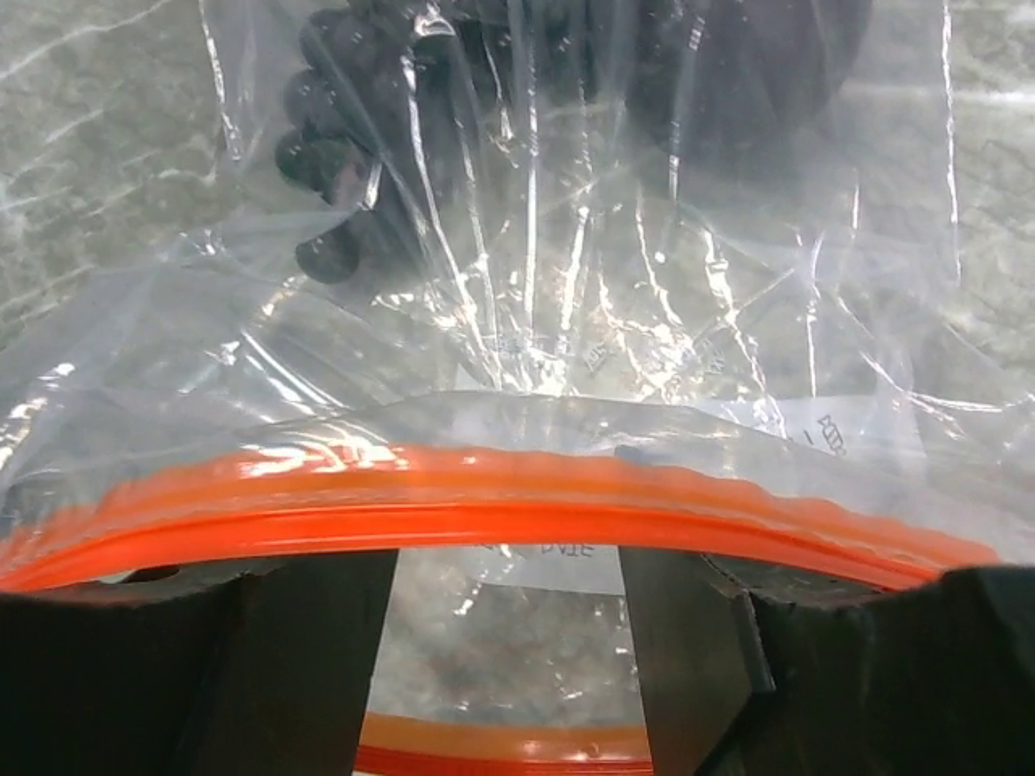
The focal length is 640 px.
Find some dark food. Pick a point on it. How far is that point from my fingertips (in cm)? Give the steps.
Where the fingertips would meet: pixel (507, 463), depth: about 14.9 cm
Dark food: pixel (720, 80), depth: about 19.0 cm
Forward = object depth - fingertip depth = 19.0 - 14.9 = 4.1 cm
Right of the fingertips: about 6.2 cm
Down from the fingertips: about -11.0 cm
Total distance = sqrt(forward^2 + right^2 + down^2) = sqrt(4.1^2 + 6.2^2 + (-11.0)^2) = 13.3 cm
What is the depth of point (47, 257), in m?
0.234
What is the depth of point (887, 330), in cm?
16.4
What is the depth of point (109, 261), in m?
0.227
